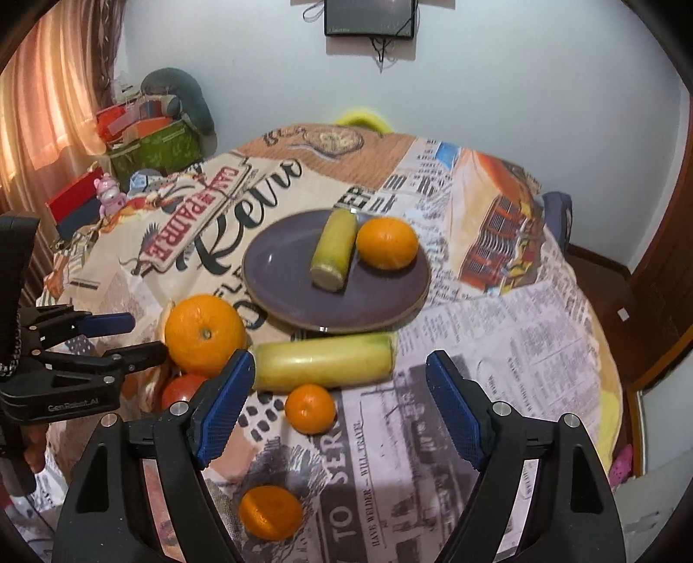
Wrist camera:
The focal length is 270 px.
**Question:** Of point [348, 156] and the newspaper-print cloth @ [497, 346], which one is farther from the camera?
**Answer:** point [348, 156]

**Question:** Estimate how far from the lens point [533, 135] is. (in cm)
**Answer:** 89.3

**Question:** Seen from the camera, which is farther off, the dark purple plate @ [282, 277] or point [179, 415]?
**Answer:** dark purple plate @ [282, 277]

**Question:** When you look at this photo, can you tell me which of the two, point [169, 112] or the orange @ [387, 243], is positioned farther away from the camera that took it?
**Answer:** point [169, 112]

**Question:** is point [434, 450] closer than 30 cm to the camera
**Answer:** yep

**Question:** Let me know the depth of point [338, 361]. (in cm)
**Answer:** 18.2

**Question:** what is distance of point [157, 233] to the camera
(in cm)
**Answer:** 31.3

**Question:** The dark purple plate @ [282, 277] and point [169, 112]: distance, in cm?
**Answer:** 150.0

